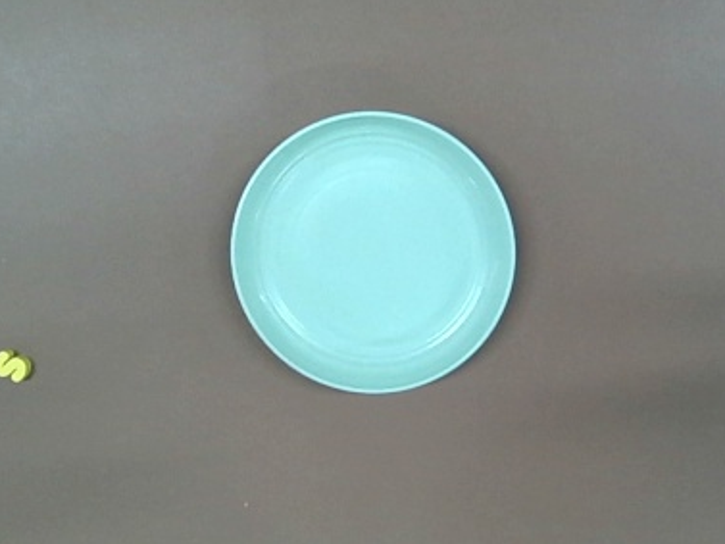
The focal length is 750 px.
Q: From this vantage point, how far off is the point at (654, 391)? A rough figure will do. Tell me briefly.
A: Estimated at 55 centimetres.
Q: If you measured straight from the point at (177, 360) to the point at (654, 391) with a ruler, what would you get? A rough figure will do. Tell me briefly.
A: I'd say 36 centimetres.
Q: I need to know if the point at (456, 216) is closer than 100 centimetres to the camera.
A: yes
